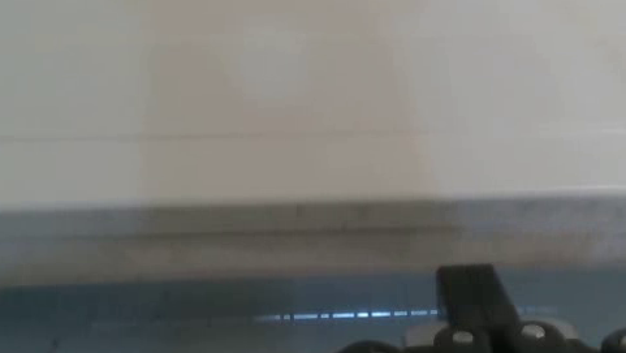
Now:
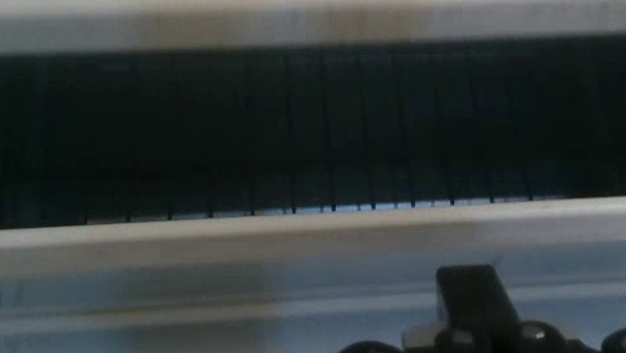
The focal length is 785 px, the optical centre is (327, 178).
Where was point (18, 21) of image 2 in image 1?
[36, 212]
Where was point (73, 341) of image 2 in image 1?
out of view
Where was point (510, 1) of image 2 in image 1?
[503, 198]
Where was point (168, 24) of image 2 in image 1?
[178, 214]
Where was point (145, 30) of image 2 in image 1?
[156, 220]
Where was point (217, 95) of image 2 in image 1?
hidden
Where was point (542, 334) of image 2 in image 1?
on the gripper
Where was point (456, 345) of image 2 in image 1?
on the gripper
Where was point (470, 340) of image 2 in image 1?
on the gripper
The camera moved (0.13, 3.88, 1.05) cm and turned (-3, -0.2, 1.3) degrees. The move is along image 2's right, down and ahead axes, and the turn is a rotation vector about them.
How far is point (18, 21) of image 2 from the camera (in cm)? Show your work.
Match in image 1: (36, 212)
Lens distortion: small
Corrected for the turn = (36, 212) rotated by (3, 0.2, -1.3) degrees = (40, 177)
Parallax in y = 177 - 21 = 156 px
Pixels from centre = 177 - 178 = -1 px
Depth = (focal length * move down - pixels from centre * move ahead) / parallax = (785 * 3.88 - (-1) * 1.05) / 156 = (3045.8 - (-1.05)) / 156 = 3046.85 / 156 = 19.5 cm
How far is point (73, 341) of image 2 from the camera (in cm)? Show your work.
Match in image 1: out of view, so can't triangulate
Estimated depth ~ 45.9 cm
